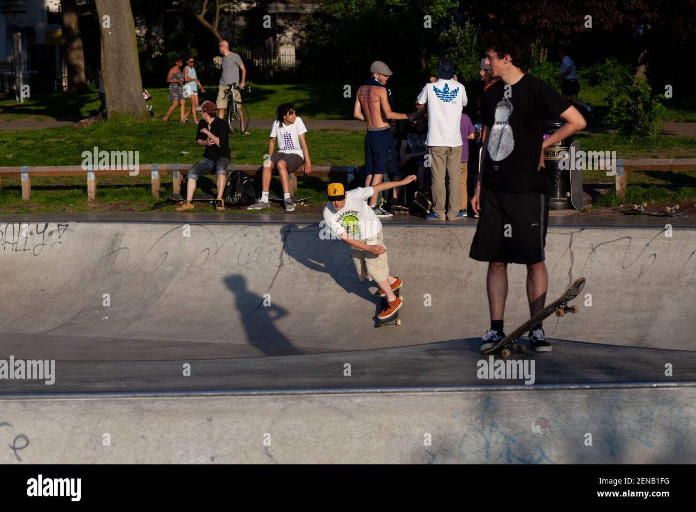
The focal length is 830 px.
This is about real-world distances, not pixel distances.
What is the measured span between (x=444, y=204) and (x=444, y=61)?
1782mm

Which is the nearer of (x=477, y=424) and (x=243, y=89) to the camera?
(x=477, y=424)

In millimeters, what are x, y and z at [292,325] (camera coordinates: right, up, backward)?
(-563, -703, -8398)

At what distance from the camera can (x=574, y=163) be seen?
1097 centimetres

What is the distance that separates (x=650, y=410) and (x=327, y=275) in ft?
16.2

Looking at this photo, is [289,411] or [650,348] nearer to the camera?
[289,411]

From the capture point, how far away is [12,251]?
1001 centimetres

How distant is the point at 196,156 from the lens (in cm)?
1505

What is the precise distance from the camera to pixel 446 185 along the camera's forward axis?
11164 mm

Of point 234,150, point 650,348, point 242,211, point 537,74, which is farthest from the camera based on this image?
point 537,74

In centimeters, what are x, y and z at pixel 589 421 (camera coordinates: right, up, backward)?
(129, -88, -447)

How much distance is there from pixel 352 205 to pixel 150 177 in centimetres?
776

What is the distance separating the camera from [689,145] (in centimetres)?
1463

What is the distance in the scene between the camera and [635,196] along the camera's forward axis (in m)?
11.8

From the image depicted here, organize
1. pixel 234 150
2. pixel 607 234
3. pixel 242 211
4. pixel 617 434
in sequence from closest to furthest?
pixel 617 434 < pixel 607 234 < pixel 242 211 < pixel 234 150

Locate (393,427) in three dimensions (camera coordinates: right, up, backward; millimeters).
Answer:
(248, -925, -4512)

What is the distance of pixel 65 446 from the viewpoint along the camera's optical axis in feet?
14.8

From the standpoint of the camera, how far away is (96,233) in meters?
10.1

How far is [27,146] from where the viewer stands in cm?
1641

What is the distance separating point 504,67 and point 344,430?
244 cm

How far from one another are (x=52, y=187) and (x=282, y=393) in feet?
36.4

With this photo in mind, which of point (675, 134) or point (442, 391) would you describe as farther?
point (675, 134)

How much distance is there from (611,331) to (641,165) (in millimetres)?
4737
